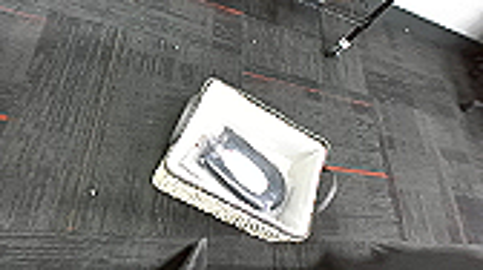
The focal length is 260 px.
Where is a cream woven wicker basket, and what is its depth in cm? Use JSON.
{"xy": [214, 211], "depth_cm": 67.5}
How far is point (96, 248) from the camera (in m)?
0.59
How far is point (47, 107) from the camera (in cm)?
65.5
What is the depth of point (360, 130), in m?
1.07
